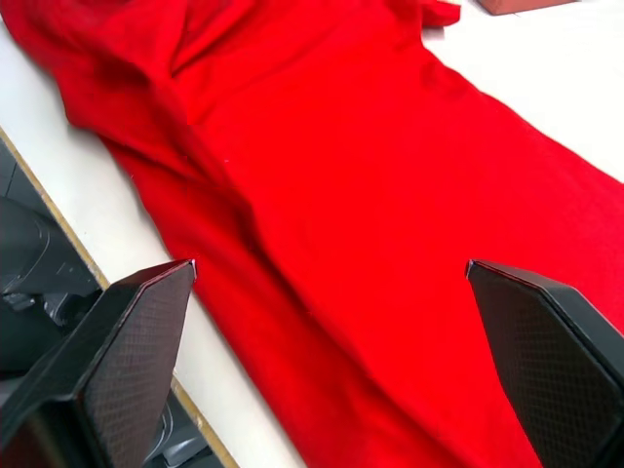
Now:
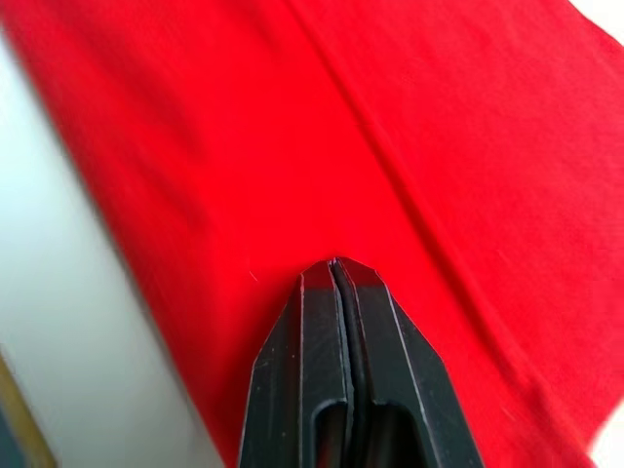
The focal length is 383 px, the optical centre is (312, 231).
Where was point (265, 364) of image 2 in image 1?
on the gripper
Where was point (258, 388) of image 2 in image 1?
on the gripper
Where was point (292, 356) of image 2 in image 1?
on the gripper
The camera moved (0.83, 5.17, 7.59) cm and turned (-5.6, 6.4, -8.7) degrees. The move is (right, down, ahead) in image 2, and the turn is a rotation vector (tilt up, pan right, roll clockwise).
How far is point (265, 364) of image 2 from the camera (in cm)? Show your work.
Same point in image 1: it moves with the camera, so can't triangulate
Estimated depth ≈ 6.2 cm
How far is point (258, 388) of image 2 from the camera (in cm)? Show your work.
Same point in image 1: it moves with the camera, so can't triangulate
Estimated depth ≈ 5.9 cm
